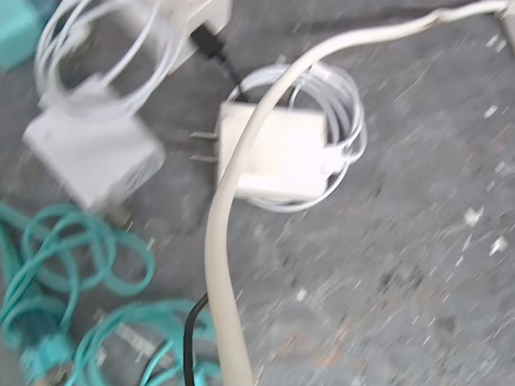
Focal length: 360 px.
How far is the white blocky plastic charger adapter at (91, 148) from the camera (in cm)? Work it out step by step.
Actual span: about 4.9 cm
Endpoints: (57, 178), (129, 115)
Apparent span = sqrt((129 - 57)^2 + (178 - 115)^2) = 96 px
Distance from the camera = focal length * actual span / apparent span = 360 * 4.9 / 96 = 18.4 cm
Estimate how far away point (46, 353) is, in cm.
18.3
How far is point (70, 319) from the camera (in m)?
0.200
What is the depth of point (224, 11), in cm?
22.8
